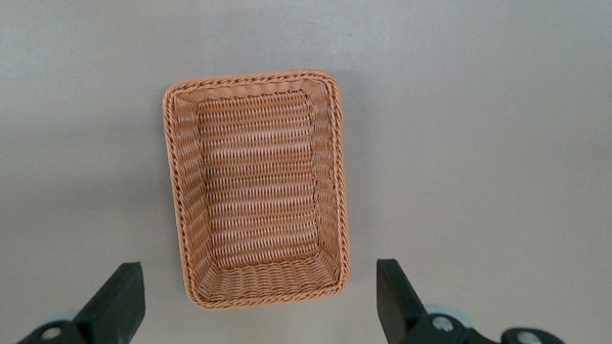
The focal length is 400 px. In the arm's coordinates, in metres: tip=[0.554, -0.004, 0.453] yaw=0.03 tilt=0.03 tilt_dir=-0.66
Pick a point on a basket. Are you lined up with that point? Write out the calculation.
Basket: pixel (256, 157)
Going straight down, the gripper lands at: (271, 125)
Offset right in the image ≈ -0.023 m
Offset up in the image ≈ -0.049 m
Image right, in the arm's axes = (cos(yaw), sin(yaw)) = (cos(0.03), sin(0.03)) = (1.000, 0.030)
Image up, in the arm's axes = (-sin(yaw), cos(yaw)) = (-0.030, 1.000)
Move = offset right · image right + offset up · image up = -0.023 · (1.000, 0.030) + (-0.049) · (-0.030, 1.000) = (-0.022, -0.050) m
Target = tip + move = (0.554, -0.004) + (-0.022, -0.050) = (0.532, -0.054) m
Distance to move = √((-0.022)² + (-0.050)²) = 0.055 m
Lined up (within 0.02 m)? 0.055 ≥ 0.02, so no
